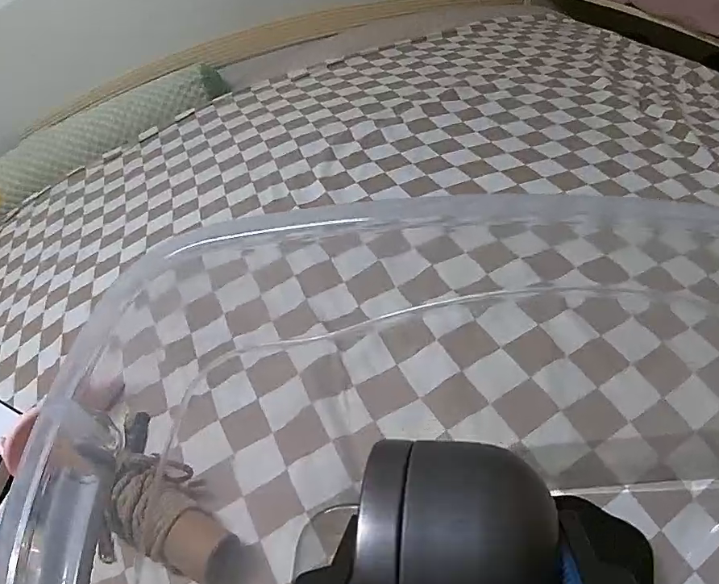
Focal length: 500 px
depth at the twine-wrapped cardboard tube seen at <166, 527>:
272 millimeters.
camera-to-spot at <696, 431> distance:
293 millimeters.
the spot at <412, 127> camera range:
698 millimeters.
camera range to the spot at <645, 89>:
745 millimeters.
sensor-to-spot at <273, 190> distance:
627 millimeters.
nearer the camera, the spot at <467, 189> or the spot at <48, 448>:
The spot at <48, 448>.
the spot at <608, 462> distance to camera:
295 millimeters.
